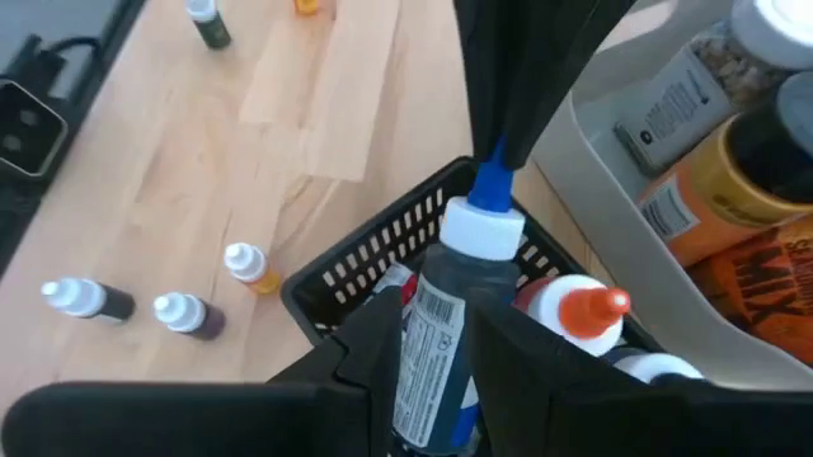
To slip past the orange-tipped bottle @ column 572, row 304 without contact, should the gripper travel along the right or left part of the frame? Left
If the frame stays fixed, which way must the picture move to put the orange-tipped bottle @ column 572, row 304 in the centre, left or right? Left
